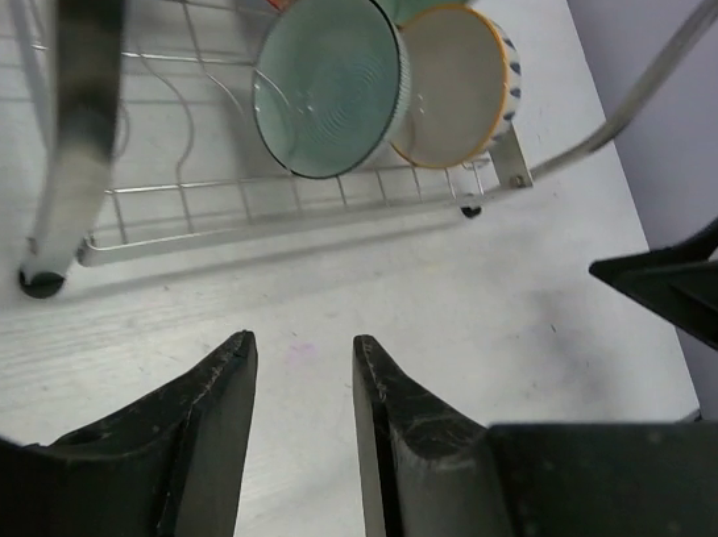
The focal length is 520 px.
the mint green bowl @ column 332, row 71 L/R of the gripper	right
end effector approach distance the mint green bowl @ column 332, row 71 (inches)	9
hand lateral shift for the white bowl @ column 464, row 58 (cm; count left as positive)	-10
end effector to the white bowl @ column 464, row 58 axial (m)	0.26
